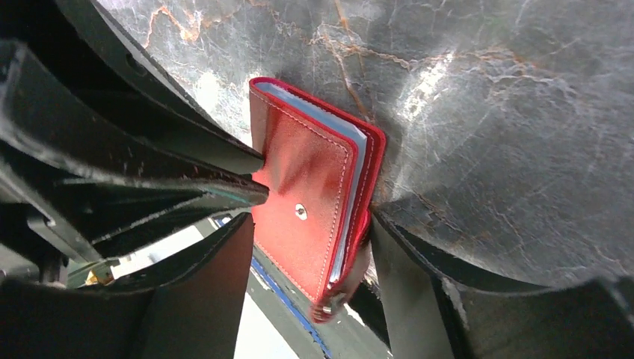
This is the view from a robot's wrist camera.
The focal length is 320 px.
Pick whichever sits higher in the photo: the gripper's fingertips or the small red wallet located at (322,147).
The small red wallet located at (322,147)
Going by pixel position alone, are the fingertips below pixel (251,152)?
Yes
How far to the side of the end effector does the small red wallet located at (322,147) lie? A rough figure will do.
Right: 4 mm
